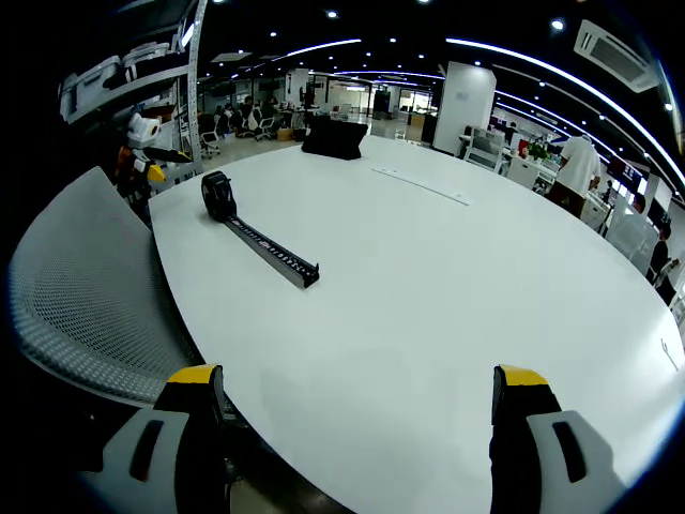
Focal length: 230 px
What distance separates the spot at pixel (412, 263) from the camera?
32.0 cm
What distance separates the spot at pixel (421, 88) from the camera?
456.8 cm
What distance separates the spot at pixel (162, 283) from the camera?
26.9 cm
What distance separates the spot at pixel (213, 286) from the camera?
25.8 cm
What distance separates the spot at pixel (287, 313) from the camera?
24.0 cm
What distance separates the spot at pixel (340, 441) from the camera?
14.3 cm
